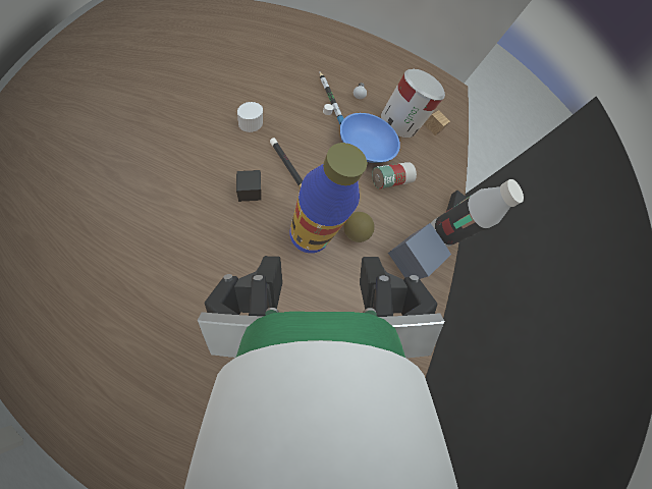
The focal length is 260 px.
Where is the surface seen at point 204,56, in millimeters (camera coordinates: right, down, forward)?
(-251, -388, 393)

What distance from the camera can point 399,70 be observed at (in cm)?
49.5

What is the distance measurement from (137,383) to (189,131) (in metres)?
0.368

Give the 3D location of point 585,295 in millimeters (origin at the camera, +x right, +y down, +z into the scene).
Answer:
(514, 102, 320)

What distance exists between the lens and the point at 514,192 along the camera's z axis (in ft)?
0.770

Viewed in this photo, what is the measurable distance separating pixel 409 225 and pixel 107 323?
449mm

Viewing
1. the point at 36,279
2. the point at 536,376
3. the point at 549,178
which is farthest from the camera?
the point at 549,178

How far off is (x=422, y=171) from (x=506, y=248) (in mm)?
443

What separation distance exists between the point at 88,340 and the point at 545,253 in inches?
35.33

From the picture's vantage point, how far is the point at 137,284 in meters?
0.265

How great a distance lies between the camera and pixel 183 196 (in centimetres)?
31.1

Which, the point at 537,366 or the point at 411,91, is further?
the point at 537,366

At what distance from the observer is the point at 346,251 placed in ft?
1.111

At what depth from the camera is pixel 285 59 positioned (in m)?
0.427

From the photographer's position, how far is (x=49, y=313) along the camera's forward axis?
0.698ft

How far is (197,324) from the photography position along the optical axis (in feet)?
0.893

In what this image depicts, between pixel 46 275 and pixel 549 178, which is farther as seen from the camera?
pixel 549 178

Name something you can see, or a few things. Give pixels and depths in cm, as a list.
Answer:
- pencil (286, 161): 34.7 cm
- ball (359, 227): 31.0 cm
- battery (393, 175): 35.3 cm
- bowl (371, 137): 40.1 cm
- block (249, 185): 30.2 cm
- bottle (327, 198): 20.0 cm
